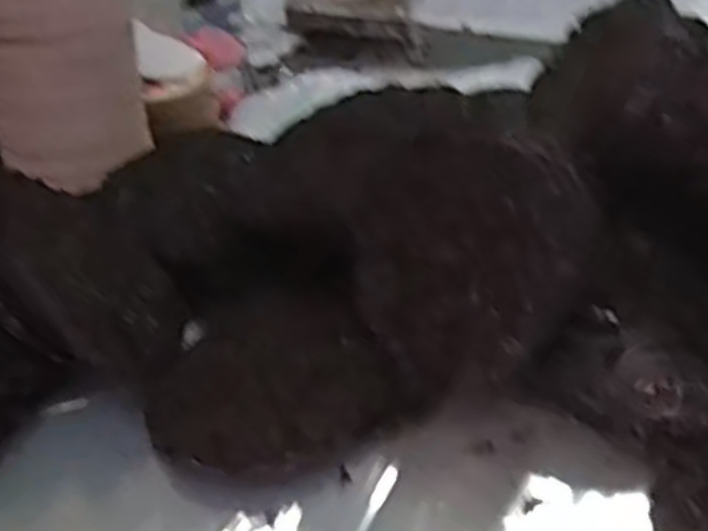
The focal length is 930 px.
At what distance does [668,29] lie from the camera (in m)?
0.747

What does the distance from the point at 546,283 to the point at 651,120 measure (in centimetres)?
16.0

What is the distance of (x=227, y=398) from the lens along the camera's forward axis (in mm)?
734

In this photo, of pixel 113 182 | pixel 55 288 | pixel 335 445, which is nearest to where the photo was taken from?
pixel 335 445

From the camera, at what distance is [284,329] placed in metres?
0.819

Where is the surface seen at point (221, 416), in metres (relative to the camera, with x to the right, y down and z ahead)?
(-0.105, 0.120, 0.720)

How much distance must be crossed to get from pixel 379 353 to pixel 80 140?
0.404 m

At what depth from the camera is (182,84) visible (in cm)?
116.4

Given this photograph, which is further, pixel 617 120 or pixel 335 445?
pixel 617 120

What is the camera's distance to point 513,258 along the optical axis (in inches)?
27.05

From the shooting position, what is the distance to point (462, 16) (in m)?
1.469

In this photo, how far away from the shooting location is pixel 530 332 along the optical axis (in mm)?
683

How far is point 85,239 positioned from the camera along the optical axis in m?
0.803

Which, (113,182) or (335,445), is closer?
(335,445)

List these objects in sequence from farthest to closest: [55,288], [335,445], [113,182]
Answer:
[113,182] > [55,288] > [335,445]

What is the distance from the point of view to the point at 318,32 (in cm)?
145.4

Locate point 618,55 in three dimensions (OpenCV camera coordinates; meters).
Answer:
(0.214, -0.168, 0.791)

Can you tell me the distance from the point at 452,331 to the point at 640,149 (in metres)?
0.199

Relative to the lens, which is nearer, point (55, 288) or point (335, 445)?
point (335, 445)

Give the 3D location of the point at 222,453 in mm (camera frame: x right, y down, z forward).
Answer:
(-100, 143, 687)

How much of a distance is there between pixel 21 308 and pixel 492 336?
36.0 centimetres

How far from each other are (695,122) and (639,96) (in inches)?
1.84

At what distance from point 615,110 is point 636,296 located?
15.6cm
